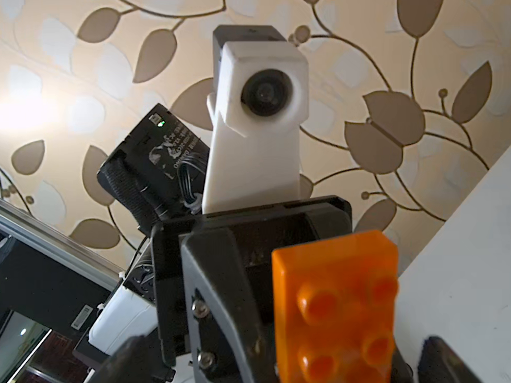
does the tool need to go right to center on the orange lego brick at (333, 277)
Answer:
yes
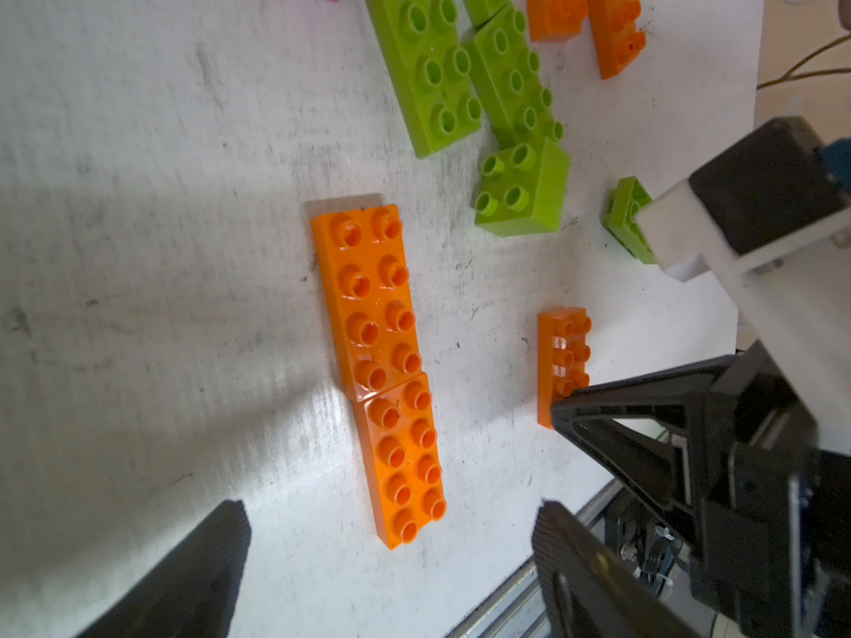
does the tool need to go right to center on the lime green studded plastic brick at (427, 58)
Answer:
yes
